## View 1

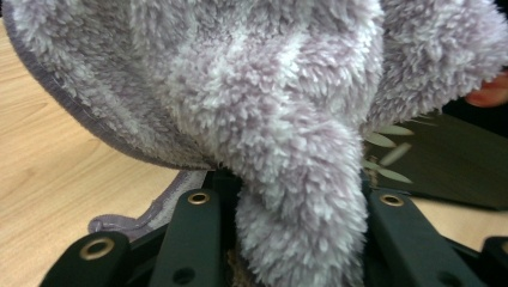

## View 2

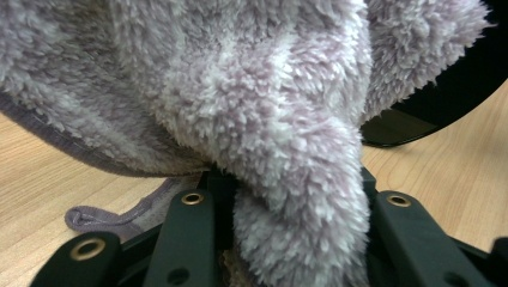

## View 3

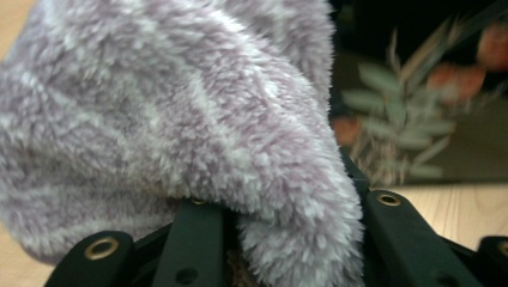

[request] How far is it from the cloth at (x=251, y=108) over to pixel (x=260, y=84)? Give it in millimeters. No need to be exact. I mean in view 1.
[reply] 6 mm.
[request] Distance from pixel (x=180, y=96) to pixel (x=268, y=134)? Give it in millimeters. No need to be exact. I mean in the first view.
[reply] 25 mm.
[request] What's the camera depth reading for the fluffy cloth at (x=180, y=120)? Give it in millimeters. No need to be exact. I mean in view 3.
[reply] 67 mm.
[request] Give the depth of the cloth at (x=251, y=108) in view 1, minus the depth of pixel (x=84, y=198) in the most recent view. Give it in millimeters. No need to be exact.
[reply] -22 mm.
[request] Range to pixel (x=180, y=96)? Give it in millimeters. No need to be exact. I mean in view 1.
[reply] 66 mm.
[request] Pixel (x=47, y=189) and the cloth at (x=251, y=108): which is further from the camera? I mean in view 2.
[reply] Pixel (x=47, y=189).
